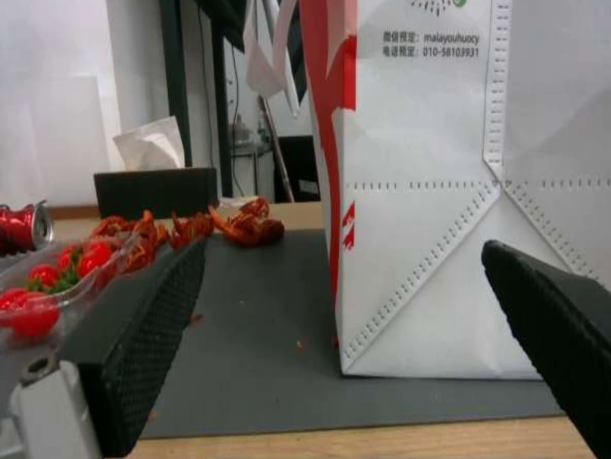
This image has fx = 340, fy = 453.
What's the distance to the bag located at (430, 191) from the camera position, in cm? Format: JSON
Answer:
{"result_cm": 20.5}
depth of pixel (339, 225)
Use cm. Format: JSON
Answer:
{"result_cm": 22.0}
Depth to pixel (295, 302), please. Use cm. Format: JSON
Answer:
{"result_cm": 33.7}
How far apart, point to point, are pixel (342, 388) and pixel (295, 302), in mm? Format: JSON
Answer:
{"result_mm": 120}
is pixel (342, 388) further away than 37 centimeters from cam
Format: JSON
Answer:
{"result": false}
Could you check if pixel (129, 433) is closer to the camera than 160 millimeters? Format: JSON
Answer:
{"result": true}
